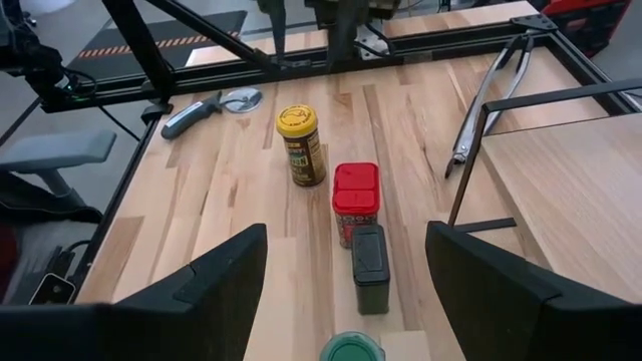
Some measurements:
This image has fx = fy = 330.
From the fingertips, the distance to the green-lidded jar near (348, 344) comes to 0.150 m.
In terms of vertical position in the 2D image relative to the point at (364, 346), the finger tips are further up.
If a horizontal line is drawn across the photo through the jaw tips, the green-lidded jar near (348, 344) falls below it.
